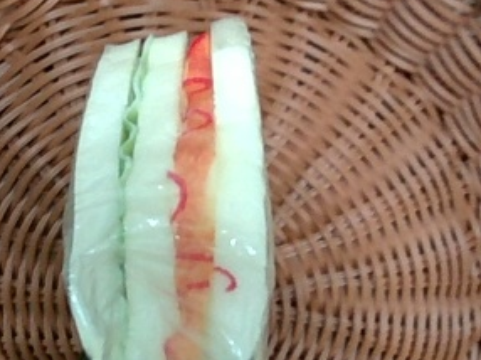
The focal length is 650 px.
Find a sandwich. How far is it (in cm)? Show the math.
Location: (172, 202)
Endpoints: (68, 294), (269, 294)
Size in the image = 269 - 68 = 201 px
Real size: about 4.7 cm
Distance from the camera = focal length * real size / size in the image = 650 * 4.7 / 201 = 15.2 cm
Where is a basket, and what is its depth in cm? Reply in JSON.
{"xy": [466, 133], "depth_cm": 22.4}
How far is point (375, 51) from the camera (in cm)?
22.6
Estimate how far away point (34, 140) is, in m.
0.230
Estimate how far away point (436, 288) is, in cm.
23.5
